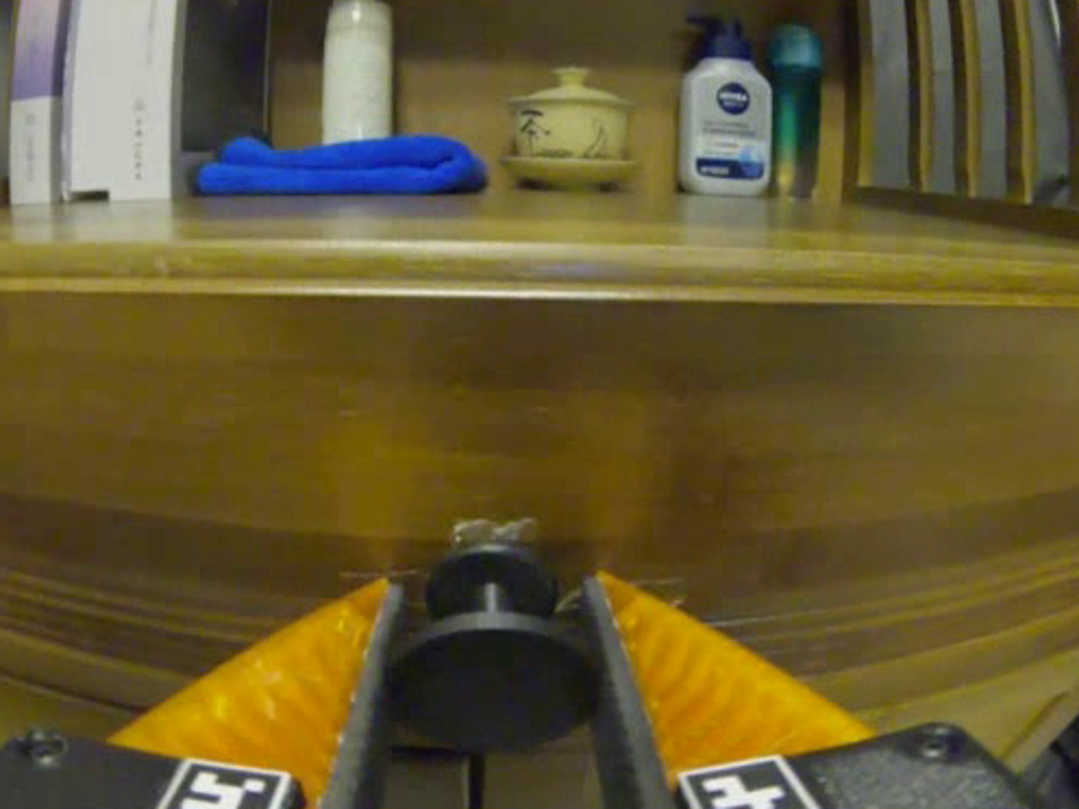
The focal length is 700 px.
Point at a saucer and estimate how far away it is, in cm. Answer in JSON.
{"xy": [571, 177], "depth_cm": 39.9}
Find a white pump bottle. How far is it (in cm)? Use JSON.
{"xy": [357, 55], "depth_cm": 41.4}
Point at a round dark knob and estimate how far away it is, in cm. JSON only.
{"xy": [492, 668], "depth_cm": 10.4}
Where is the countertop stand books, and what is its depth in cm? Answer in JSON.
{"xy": [142, 9], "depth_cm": 28.9}
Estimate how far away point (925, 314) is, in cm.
12.5
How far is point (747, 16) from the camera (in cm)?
44.6
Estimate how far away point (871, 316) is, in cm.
12.5
